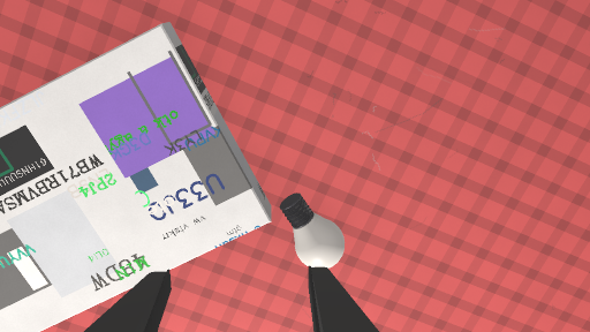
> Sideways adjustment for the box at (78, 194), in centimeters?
left: 9.0 cm
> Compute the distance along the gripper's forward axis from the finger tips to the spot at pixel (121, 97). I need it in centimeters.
approx. 11.7 cm
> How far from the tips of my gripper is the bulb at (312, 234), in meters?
approx. 0.129 m
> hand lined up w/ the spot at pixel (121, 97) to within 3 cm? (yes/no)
no
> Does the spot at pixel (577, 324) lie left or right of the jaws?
right
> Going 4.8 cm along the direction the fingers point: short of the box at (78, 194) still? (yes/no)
yes
